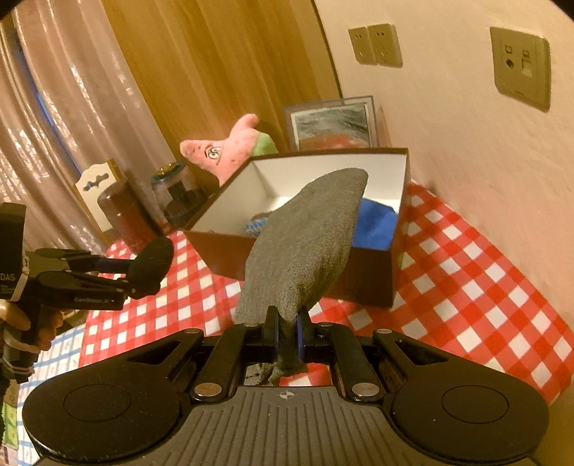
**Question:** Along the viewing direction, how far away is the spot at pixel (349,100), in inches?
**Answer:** It's about 20.4 in away.

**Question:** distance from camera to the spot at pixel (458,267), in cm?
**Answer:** It's 34.0 cm away.

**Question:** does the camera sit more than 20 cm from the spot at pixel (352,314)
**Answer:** yes

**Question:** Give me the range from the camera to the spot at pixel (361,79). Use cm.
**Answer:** That's 53.3 cm.

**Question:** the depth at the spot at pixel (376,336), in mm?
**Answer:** Somewhere near 85 mm.

